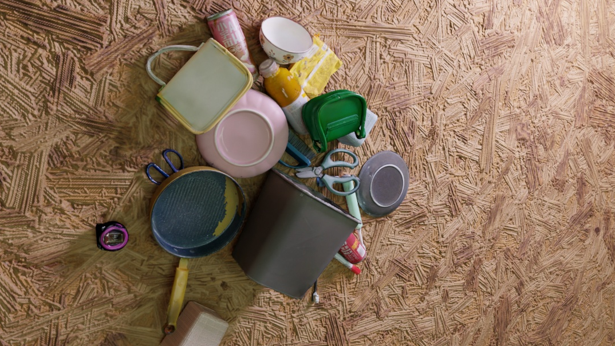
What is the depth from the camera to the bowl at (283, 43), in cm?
110.3
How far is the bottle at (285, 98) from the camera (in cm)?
112.7
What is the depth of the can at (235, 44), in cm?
105.8
